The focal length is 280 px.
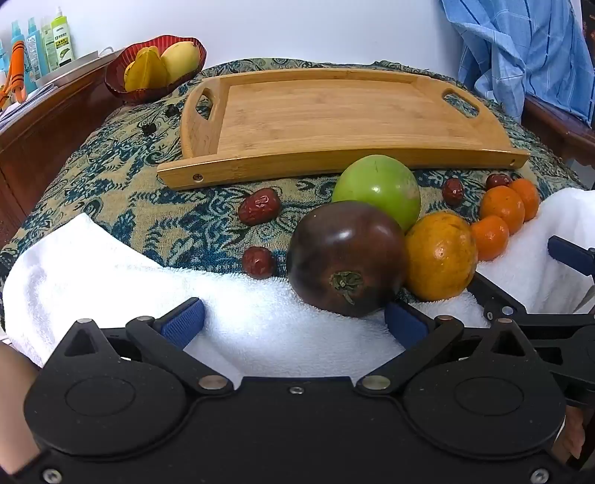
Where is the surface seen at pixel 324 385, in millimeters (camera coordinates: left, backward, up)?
(-7, -60, -37)

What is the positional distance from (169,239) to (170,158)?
105 millimetres

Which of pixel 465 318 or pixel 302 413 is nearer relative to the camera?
pixel 302 413

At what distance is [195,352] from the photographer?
0.132 meters

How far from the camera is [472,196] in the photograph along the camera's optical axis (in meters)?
0.218

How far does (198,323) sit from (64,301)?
0.112 meters

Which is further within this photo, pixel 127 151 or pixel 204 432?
pixel 127 151

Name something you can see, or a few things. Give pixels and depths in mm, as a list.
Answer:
- smooth green round fruit (379, 186): 155 mm
- dry green stem (346, 282): 130 mm
- big yellow-orange fruit (441, 255): 134 mm
- white fluffy towel (112, 268): 160 mm

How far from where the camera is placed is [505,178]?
0.676 feet

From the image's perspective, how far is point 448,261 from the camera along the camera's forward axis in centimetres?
13.3

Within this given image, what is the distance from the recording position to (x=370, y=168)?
162 millimetres

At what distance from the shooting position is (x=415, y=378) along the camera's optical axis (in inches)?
2.33

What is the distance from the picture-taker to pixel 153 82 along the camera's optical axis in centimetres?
40.3

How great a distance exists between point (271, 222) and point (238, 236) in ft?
0.081

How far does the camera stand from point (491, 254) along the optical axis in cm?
16.2

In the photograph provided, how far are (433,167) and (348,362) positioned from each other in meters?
0.196

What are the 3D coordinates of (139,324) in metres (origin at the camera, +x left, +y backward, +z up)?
(0.057, -0.085, -0.032)

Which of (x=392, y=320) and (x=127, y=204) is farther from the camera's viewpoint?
(x=127, y=204)
